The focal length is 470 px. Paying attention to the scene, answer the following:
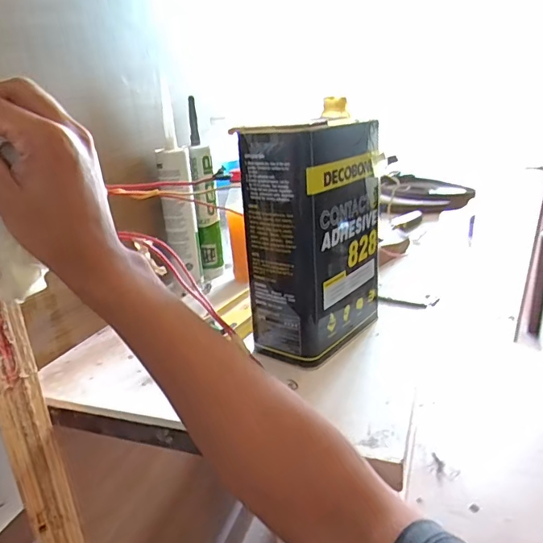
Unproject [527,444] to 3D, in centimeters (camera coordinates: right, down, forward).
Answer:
(78.3, 52.9, 145.0)

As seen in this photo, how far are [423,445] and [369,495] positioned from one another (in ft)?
4.063

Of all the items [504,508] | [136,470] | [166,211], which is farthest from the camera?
[504,508]

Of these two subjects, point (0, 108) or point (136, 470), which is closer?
point (0, 108)

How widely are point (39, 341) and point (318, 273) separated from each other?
0.335m

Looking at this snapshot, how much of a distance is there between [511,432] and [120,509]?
3.974 feet

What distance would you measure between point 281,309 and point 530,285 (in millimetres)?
1830

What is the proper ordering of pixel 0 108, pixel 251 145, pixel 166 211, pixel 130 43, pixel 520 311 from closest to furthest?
pixel 0 108 < pixel 251 145 < pixel 130 43 < pixel 166 211 < pixel 520 311

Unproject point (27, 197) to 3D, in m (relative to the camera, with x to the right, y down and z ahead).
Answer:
(-0.156, -0.047, 0.303)

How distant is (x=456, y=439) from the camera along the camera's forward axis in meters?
1.419

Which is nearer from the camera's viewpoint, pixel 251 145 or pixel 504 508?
pixel 251 145

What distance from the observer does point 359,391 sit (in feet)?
1.509

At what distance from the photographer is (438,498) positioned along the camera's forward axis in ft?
4.157

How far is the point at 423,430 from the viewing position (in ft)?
4.764

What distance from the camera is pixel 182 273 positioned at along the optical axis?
18.72 inches

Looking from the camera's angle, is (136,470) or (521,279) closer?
(136,470)

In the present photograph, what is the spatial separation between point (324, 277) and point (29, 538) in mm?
370

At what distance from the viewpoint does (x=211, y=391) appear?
0.318m

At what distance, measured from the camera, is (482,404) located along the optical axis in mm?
1685

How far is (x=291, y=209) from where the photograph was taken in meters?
0.451

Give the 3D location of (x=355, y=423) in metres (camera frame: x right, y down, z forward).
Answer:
(0.073, 0.133, 0.413)

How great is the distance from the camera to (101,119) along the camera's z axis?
23.90 inches

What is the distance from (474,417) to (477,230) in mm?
1183
